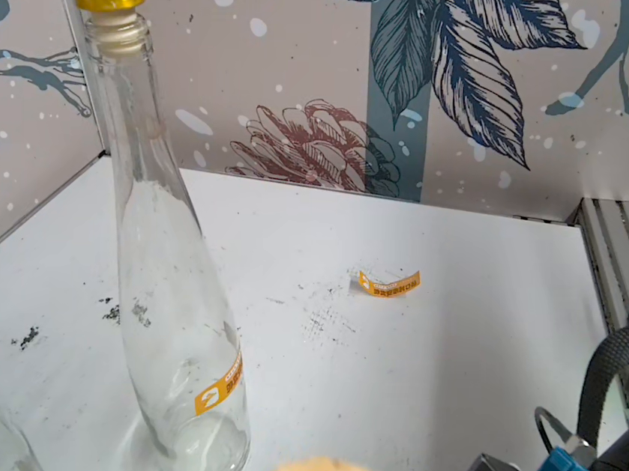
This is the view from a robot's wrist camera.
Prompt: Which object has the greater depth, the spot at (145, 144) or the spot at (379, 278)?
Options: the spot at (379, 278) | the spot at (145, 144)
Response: the spot at (379, 278)

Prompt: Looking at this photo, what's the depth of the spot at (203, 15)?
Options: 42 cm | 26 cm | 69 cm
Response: 69 cm

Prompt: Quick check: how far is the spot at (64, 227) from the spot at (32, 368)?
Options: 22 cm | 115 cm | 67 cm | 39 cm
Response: 22 cm

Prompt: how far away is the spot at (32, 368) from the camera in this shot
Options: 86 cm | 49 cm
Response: 49 cm

